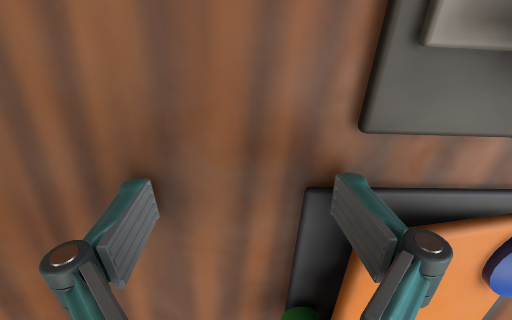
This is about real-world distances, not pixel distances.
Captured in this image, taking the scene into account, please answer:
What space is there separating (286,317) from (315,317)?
1.8 centimetres

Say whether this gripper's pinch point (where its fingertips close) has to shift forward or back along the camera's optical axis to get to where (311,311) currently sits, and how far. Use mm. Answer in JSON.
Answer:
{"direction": "forward", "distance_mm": 33}

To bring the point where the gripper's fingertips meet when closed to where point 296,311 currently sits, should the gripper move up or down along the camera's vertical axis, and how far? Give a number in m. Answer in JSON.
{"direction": "down", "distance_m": 0.079}

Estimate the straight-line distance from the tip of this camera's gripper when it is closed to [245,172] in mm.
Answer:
11

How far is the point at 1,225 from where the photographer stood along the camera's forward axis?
14.1 cm

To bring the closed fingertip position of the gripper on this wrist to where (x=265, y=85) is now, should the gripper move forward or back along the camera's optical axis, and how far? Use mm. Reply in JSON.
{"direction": "back", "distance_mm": 22}

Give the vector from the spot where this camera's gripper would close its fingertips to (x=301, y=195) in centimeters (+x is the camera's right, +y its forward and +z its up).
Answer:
(2.9, 0.7, -0.2)

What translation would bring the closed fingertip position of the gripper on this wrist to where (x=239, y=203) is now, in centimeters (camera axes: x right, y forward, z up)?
(-0.5, 0.7, -0.6)

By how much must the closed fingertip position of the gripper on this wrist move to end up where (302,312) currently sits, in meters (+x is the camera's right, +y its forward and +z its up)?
(0.034, 0.030, -0.079)

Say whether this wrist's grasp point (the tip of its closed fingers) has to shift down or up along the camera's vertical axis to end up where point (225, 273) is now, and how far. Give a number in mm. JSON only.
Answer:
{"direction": "down", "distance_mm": 56}

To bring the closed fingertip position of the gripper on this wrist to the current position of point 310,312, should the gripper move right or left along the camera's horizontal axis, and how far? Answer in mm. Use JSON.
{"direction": "right", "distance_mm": 39}

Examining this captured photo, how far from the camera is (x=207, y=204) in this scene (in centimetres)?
14.1

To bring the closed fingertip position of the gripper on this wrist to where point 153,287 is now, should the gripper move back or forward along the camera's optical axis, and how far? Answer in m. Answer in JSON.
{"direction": "forward", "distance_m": 0.036}

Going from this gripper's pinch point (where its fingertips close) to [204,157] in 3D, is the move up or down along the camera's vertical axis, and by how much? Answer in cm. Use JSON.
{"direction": "up", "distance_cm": 1.9}

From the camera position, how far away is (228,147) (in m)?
0.126

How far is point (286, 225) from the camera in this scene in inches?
5.96

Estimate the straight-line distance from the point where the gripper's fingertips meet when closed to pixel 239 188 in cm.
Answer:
0.6

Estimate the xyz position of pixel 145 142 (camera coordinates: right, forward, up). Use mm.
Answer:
(-52, 123, 8)
